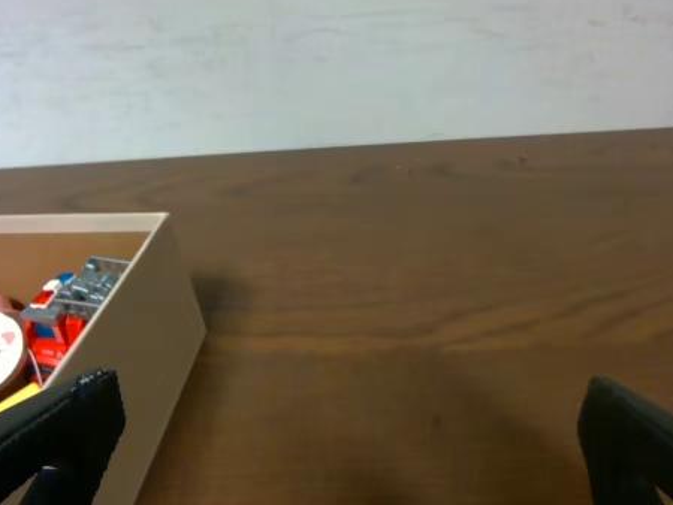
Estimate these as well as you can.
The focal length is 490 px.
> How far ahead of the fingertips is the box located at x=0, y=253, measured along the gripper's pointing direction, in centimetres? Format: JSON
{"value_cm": 20.5}
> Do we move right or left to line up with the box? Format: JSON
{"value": "left"}
